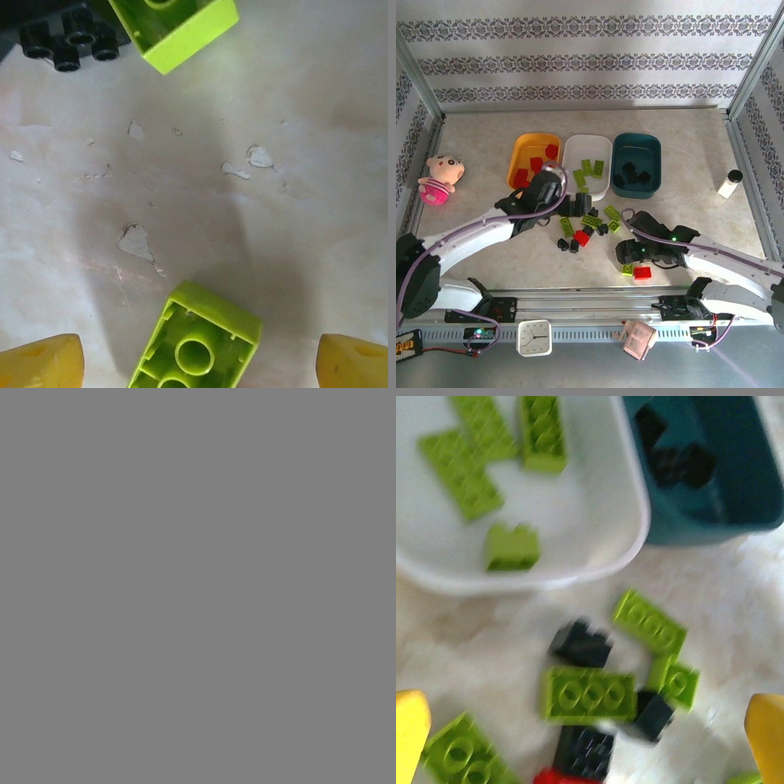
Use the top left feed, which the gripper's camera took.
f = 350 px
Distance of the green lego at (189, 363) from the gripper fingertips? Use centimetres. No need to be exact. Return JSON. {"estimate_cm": 3}
